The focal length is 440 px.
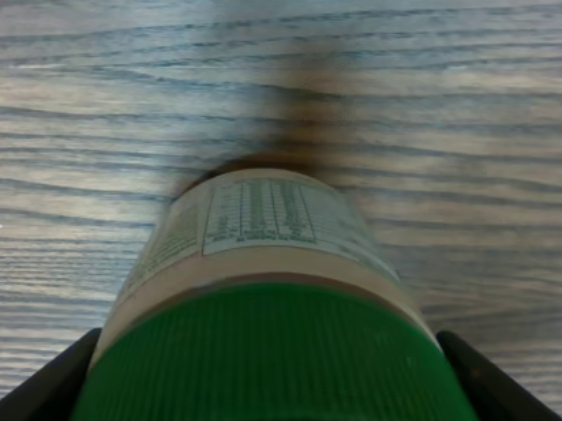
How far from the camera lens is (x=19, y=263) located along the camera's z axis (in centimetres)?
14.0

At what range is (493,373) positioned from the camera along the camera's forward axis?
7.1 cm

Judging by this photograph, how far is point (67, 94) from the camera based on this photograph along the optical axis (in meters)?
0.122

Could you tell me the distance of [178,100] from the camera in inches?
4.83

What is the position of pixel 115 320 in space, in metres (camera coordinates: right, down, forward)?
(-0.028, 0.019, 0.076)

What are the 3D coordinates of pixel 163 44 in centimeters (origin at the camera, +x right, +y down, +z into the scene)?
(-3.2, -4.5, 11.8)

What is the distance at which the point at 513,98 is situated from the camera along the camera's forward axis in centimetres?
12.3

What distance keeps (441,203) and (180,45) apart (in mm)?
87

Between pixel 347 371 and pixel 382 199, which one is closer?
pixel 347 371

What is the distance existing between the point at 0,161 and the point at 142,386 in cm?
10.5

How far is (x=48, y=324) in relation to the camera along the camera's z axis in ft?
0.485

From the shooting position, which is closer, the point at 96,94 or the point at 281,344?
the point at 281,344

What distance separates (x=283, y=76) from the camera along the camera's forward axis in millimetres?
121

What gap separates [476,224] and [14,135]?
0.140m

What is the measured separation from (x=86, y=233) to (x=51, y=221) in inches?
0.45

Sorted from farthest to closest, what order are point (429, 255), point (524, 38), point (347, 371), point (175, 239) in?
point (429, 255)
point (524, 38)
point (175, 239)
point (347, 371)

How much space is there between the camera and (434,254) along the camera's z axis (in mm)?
139

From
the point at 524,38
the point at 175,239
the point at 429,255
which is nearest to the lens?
the point at 175,239

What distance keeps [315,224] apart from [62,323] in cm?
10.5

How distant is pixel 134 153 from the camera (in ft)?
0.420

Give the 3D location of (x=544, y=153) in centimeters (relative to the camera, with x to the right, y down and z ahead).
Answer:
(7.5, -1.6, 12.8)

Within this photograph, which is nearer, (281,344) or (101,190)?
(281,344)
